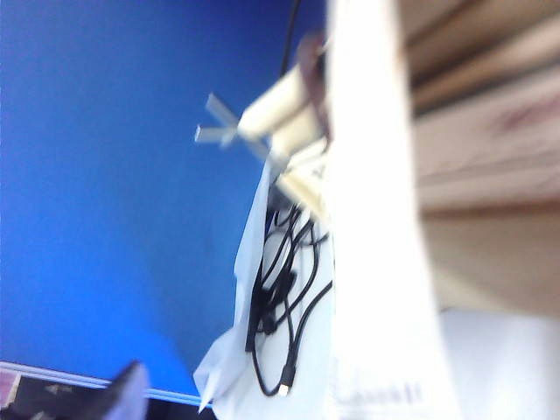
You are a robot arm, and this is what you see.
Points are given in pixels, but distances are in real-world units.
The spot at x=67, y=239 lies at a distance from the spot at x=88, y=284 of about 5.6 centimeters.
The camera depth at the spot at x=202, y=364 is 45.7 centimeters.
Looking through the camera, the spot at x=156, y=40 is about 47.2 centimeters away.
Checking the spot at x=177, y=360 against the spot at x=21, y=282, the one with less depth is the spot at x=21, y=282.
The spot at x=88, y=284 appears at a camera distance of 45.0 centimeters.
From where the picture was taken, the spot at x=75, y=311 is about 44.4 centimeters away.
